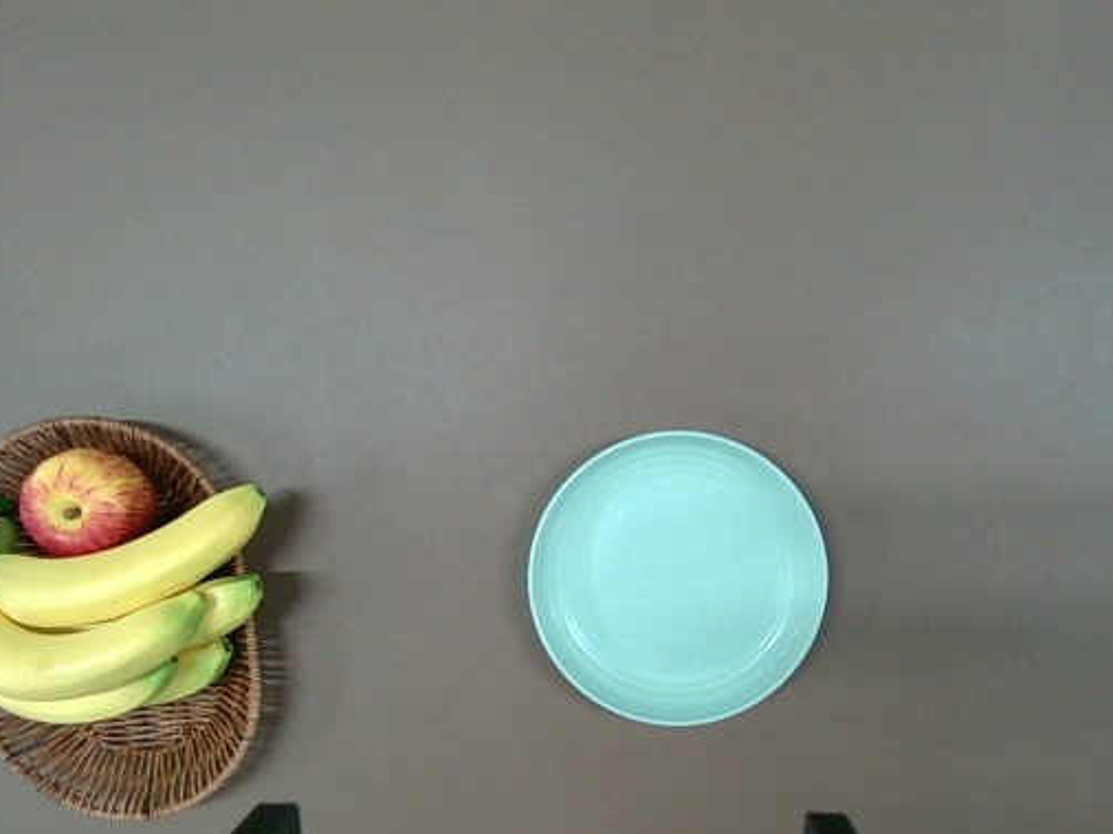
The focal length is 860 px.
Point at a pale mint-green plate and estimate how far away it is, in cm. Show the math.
Location: (676, 571)
Edges: (529, 578), (828, 578)
Size in the image = 828 - 529 = 299 px
Actual size ≈ 19.9 cm
Depth = focal length · actual size / size in the image = 860 · 19.9 / 299 = 57.2 cm
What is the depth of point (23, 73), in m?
0.555
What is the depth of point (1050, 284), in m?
0.561
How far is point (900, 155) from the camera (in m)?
0.552
